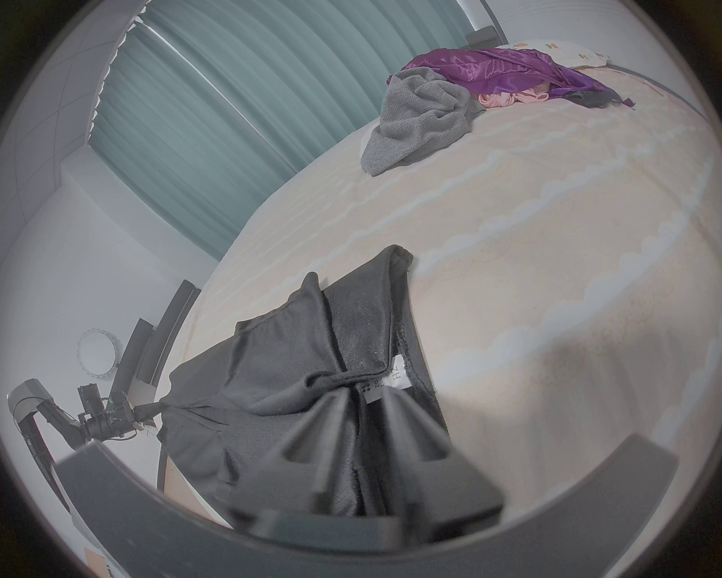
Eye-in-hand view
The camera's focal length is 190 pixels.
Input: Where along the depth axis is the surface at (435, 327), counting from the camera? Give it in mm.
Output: I'd say 108 mm.
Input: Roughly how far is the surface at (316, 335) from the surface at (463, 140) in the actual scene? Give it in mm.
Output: Around 300 mm, point to point.
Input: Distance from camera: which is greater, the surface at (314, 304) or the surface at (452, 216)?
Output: The surface at (314, 304), it's more distant.
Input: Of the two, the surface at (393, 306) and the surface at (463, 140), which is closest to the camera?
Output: The surface at (393, 306) is in front.
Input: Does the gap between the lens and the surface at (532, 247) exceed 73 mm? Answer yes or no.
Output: yes
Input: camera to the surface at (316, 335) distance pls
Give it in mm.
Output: 164 mm, roughly.
